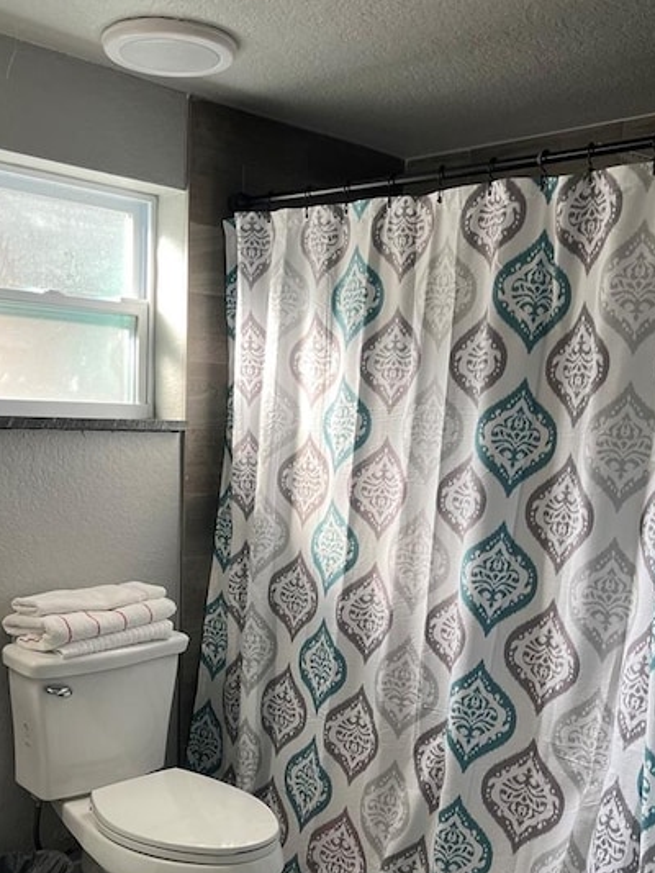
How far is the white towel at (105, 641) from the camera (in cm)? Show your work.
Edges: (25, 648), (174, 627)
True size ≈ 37.3 cm
Size in the image = √((174 − 25)² + (648 − 627)²) = 150 px
Focal length ≈ 1070 px
Depth = focal length × true size / size in the image = 1070 × 37.3 / 150 = 266.1 cm
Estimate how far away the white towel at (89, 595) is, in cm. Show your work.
Edges: (11, 608), (165, 590)
True size ≈ 39.1 cm
Size in the image = √((165 − 11)² + (608 − 590)²) = 155 px
Depth = focal length × true size / size in the image = 1070 × 39.1 / 155 = 269.9 cm
